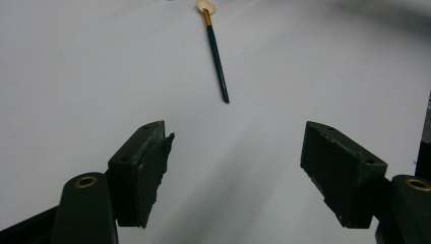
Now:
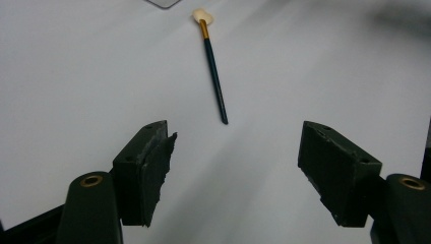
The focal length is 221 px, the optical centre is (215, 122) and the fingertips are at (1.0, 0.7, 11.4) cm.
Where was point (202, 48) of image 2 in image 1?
[205, 35]
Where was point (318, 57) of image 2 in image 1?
[320, 50]
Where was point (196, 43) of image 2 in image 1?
[199, 30]
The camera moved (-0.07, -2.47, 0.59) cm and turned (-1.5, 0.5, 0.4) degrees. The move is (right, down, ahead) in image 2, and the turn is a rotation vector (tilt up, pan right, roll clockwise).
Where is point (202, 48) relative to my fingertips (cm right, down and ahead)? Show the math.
In image 1: (205, 35)
Lens distortion: small
Corrected for the turn = (205, 35) rotated by (1.5, -0.5, -0.4) degrees = (202, 28)
Shift in y = 28 - 48 = -20 px
Pixels from centre = 28 - 122 = -94 px
Depth = (focal length × move down - pixels from centre × move ahead) / shift = (221 × (-2.47) - (-94) × 0.59) / (-20) = (-545.87 - (-55.46)) / (-20) = -490.41 / (-20) = 24.5 cm
Right of the camera = (x - centre x) × depth / focal length = (202 - 215) × 24.5 / 221 = -1.4 cm
Down from the camera = (y - centre y) × depth / focal length = (48 - 122) × 24.5 / 221 = -8.2 cm
Offset = (right, down, depth) - fingertips = (-1.4, -8.2, 24.5) - (1.0, 0.7, 11.4) = (-2.4, -8.9, 13.1) cm
Is that point where the fingertips would close? no
